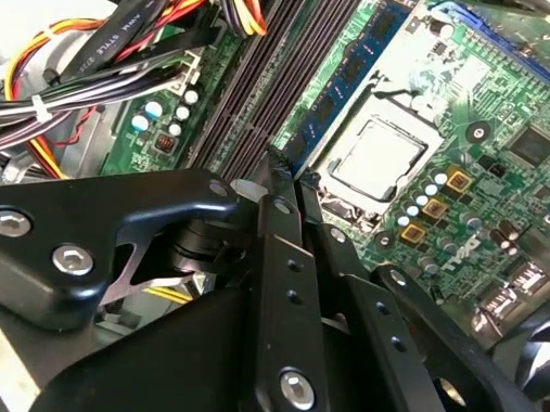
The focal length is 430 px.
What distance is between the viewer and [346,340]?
0.292 ft

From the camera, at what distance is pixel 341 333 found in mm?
91

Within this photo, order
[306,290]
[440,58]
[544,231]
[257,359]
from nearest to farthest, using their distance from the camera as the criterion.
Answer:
[257,359], [306,290], [440,58], [544,231]

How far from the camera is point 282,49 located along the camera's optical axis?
0.189m

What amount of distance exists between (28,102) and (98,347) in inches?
3.81

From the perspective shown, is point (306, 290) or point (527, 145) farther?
point (527, 145)

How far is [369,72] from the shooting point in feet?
0.511

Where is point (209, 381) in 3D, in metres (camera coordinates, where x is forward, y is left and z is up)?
(0.065, 0.010, -0.027)

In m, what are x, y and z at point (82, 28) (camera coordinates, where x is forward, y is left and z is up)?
(0.167, 0.077, 0.071)

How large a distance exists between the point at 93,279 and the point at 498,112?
207 millimetres

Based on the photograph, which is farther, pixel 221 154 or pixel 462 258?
pixel 462 258

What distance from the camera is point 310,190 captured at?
151 millimetres

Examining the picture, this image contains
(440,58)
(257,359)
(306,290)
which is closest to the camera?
(257,359)

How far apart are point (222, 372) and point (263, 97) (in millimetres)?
152

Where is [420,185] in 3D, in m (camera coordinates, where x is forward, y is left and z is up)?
(0.229, -0.076, 0.010)

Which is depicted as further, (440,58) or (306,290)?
(440,58)

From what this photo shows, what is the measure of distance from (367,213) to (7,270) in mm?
194

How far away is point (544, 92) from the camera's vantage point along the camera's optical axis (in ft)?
0.686

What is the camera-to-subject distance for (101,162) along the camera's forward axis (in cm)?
21.9

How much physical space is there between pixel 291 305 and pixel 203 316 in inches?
0.64

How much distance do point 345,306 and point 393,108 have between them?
13.4cm

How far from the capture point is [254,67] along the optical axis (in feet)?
0.626

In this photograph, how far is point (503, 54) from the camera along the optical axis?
0.653ft
